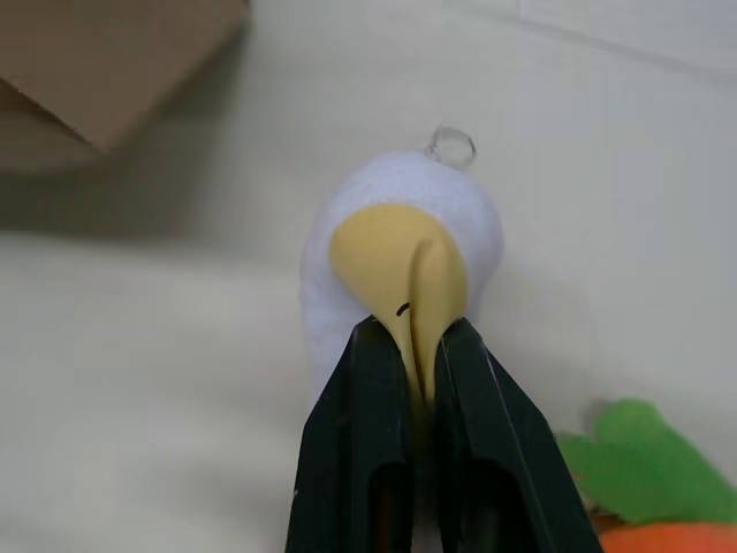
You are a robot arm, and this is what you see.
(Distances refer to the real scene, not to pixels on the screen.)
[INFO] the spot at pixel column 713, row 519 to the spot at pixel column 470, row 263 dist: 9.7 cm
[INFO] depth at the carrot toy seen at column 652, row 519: 11.6 cm
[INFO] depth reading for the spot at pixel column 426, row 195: 9.1 cm
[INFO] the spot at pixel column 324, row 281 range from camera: 9.9 cm
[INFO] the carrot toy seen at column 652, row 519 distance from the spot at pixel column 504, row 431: 8.9 cm
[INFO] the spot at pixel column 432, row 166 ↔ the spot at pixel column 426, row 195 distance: 1.1 cm
